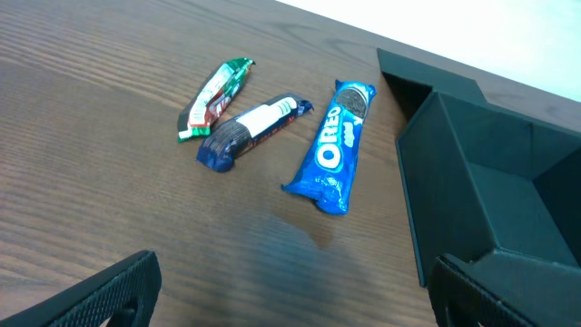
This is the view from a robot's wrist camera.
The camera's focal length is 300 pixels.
Dragging a cursor across the photo from the right edge to the left edge, which would it pass first, the blue Oreo packet at 321,183 or the green packet at 202,112?
1. the green packet
2. the blue Oreo packet
=> 2
If a robot told to pick up whichever of the green packet at 202,112 or the blue Oreo packet at 321,183 is on the left grabbed the wrong one, which did it grab?
1. the blue Oreo packet
2. the green packet
=> 1
If the photo is rotated 90 degrees clockwise, which ends up farther right: the blue Oreo packet at 321,183 or the green packet at 202,112?
1. the green packet
2. the blue Oreo packet
=> 1
